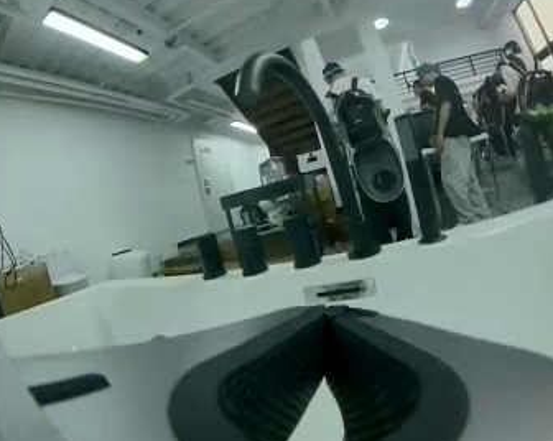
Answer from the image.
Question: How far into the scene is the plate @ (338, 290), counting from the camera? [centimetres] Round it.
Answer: 36

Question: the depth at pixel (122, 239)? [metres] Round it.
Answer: 3.34

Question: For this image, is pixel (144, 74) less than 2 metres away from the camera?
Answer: No.

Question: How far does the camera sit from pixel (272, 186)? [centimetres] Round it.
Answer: 248

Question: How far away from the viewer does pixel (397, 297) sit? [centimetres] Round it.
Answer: 32

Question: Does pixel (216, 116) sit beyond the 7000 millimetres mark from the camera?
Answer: No.

